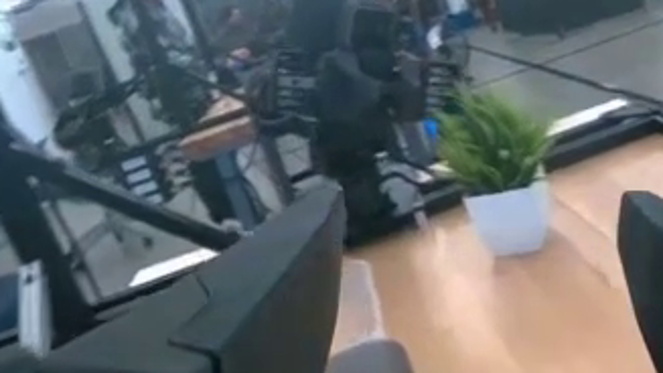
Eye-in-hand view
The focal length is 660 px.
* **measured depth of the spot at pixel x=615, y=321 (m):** 0.46
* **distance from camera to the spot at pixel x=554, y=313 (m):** 0.50
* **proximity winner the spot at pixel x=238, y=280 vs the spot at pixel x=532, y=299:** spot at pixel x=238, y=280
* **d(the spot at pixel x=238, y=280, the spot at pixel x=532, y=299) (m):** 0.49
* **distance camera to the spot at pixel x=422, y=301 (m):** 0.60
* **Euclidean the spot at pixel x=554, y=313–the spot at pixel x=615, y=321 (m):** 0.05
